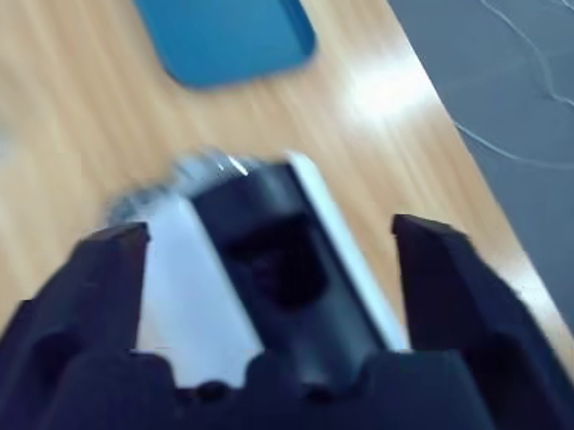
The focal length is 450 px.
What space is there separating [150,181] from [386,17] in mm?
352

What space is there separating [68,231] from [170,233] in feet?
0.743

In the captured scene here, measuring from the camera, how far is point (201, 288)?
17.2cm

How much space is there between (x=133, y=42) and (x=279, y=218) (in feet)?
1.089

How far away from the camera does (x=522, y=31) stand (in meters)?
1.964

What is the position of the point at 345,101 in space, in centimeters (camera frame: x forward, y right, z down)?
(50.0, 6.2, -12.1)

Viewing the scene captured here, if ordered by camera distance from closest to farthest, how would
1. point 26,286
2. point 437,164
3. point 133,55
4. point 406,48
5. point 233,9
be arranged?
1. point 26,286
2. point 133,55
3. point 233,9
4. point 437,164
5. point 406,48

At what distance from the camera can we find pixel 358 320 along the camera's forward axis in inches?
7.15

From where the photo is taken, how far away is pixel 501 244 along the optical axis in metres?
0.514

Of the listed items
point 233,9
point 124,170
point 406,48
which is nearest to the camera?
point 124,170

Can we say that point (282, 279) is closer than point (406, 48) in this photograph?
Yes

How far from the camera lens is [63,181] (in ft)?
1.215

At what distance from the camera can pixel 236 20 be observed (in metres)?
0.481

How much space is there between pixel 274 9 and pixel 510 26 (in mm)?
1798

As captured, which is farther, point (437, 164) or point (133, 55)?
point (437, 164)

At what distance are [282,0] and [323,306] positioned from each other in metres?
0.427

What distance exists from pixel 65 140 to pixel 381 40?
36.7cm

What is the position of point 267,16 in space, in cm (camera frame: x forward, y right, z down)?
(49.7, -2.2, -21.0)

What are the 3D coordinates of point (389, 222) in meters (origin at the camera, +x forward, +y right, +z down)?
(0.471, 0.105, 0.008)

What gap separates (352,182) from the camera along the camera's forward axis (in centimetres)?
47.1

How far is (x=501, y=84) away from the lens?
5.948 ft

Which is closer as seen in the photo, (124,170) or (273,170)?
(273,170)

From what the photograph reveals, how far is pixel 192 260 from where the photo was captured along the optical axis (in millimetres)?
172
